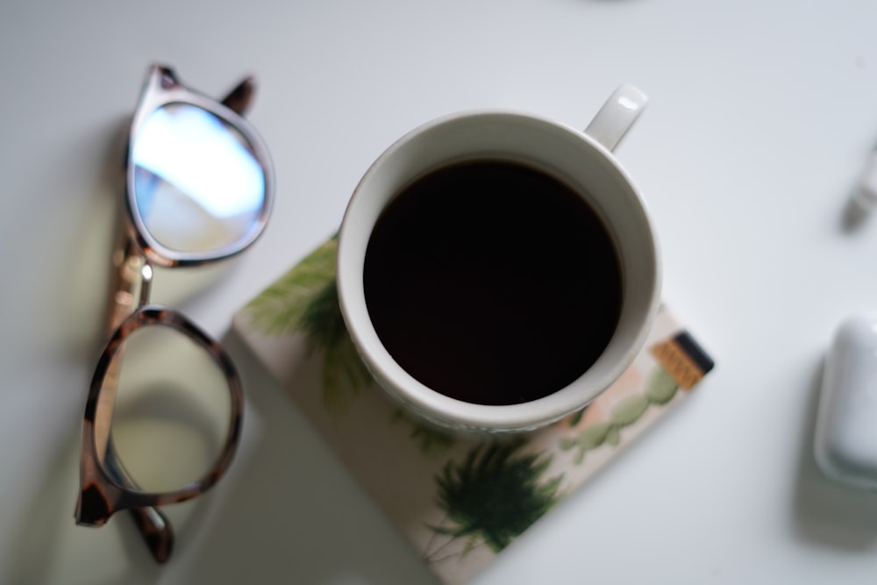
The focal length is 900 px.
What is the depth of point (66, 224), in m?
0.290
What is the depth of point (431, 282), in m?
0.251
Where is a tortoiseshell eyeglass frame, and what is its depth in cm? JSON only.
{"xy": [142, 314], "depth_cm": 27.9}
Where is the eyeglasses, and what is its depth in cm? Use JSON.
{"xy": [156, 343], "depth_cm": 28.5}
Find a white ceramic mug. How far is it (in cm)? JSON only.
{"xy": [556, 161], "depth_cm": 24.1}
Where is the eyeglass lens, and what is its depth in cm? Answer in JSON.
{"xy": [167, 410], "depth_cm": 28.4}
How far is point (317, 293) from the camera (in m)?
0.273
